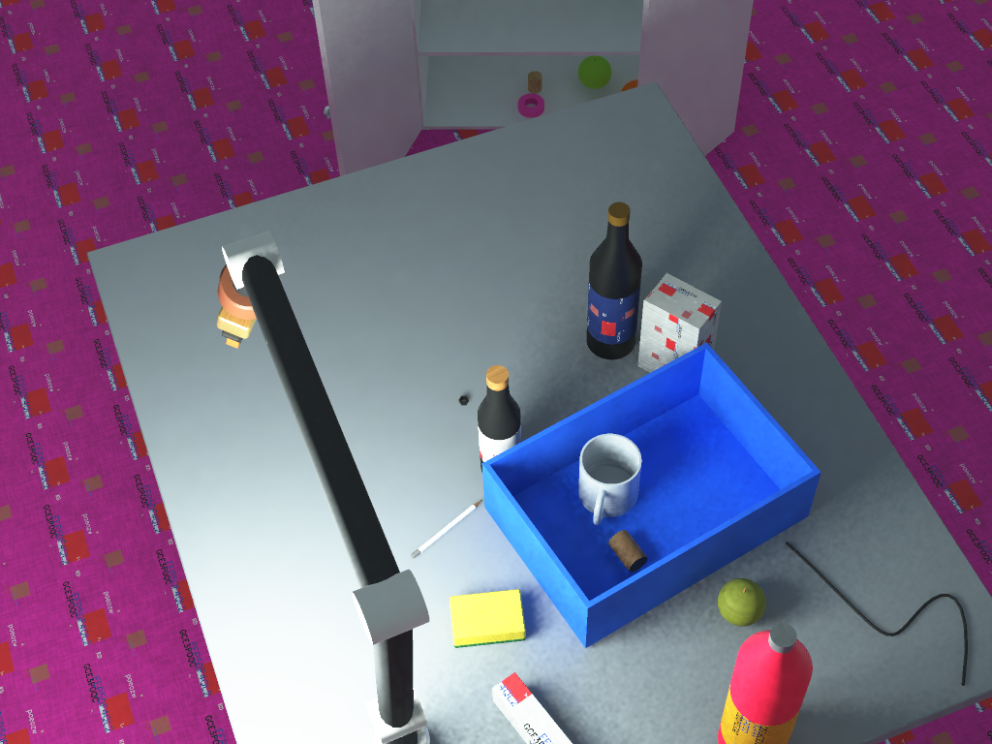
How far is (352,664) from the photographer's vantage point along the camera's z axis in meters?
2.033

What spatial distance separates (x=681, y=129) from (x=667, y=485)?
0.715m

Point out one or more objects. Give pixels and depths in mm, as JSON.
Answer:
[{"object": "cylinder", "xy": [628, 550], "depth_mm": 2084}, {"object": "box", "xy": [675, 322], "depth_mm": 2162}]

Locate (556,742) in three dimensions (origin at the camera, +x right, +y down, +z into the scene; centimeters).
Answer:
(7.7, 47.0, 191.7)

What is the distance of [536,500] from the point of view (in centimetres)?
217.0

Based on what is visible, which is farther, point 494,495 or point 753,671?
point 494,495

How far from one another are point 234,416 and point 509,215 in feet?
1.864

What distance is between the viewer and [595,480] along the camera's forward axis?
6.845 ft

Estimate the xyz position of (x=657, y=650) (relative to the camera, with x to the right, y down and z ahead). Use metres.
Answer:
(0.217, 0.375, 2.034)

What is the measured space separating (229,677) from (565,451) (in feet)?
1.841

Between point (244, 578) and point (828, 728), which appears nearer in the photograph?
point (828, 728)

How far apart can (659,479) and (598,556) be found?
15.6cm

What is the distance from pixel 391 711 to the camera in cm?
176.8

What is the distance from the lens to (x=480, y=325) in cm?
235.8

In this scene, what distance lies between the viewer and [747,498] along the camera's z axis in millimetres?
2164

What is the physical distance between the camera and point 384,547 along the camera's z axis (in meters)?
1.504

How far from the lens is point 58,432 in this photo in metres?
3.176

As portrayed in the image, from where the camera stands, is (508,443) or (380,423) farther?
(380,423)
